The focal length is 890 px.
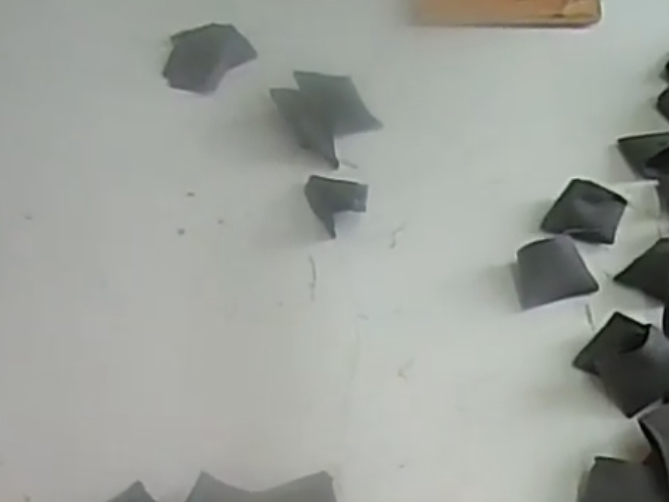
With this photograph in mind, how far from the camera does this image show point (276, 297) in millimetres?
538

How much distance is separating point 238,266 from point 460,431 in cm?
17.5

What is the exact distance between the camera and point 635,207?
0.564 metres

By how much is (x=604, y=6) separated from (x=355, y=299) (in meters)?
0.333

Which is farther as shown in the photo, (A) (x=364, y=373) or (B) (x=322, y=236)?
(B) (x=322, y=236)

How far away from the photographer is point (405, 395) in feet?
1.596

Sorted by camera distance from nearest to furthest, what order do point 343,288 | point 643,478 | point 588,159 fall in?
point 643,478 → point 343,288 → point 588,159

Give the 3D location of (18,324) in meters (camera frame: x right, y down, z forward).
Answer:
(-0.189, 0.044, 0.540)

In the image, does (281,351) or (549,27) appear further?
(549,27)

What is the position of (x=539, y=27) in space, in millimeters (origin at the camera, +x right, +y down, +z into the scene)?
(156, -169, 685)

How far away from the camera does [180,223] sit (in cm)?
57.8

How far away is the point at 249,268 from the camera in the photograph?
0.553 metres

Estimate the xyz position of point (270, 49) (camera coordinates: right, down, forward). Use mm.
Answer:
(-47, -150, 681)

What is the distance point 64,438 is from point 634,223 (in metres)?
0.362

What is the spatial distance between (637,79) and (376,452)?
1.140ft

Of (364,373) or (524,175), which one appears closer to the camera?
(364,373)

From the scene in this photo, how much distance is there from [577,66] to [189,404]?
375mm

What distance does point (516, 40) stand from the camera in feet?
2.214

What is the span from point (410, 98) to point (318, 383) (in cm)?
24.0

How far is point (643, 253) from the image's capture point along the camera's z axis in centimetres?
54.2

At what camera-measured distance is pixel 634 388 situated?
0.463 m

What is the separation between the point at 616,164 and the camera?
0.590m

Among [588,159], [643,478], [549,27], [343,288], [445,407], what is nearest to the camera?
[643,478]
